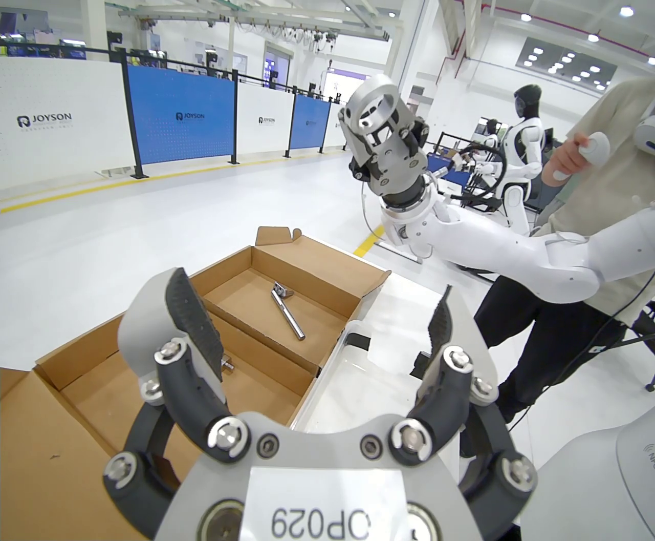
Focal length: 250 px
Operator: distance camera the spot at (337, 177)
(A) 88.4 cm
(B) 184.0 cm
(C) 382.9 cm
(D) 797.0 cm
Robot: (C) 382.9 cm
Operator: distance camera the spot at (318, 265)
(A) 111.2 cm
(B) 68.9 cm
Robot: (B) 68.9 cm
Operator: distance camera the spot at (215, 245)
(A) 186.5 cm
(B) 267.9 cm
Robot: (A) 186.5 cm
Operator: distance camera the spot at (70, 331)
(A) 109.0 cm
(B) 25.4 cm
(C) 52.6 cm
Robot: (A) 109.0 cm
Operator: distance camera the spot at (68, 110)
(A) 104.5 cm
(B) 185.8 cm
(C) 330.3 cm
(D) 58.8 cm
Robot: (B) 185.8 cm
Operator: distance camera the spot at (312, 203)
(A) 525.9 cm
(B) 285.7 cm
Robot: (B) 285.7 cm
